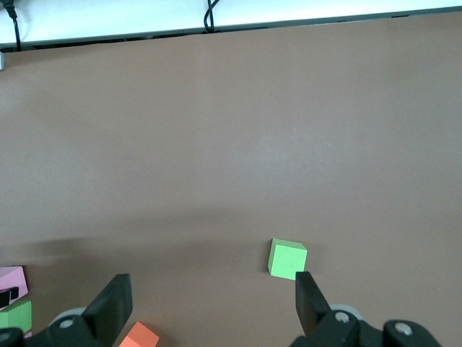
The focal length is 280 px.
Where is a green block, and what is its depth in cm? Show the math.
Pixel: (287, 254)
Edge pixels: (270, 256), (304, 262)
Apparent size = sqrt((304 - 270)**2 + (262 - 256)**2) = 35 px
Real size ~ 6.6 cm
Distance = focal length * real size / apparent size = 280 * 6.6 / 35 = 52.8 cm
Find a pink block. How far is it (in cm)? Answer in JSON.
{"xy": [11, 275], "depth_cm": 56.3}
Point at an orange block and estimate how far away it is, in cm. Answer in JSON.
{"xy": [140, 336], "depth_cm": 55.4}
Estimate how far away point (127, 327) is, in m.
0.593
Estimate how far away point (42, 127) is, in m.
0.607
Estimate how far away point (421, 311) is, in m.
0.570
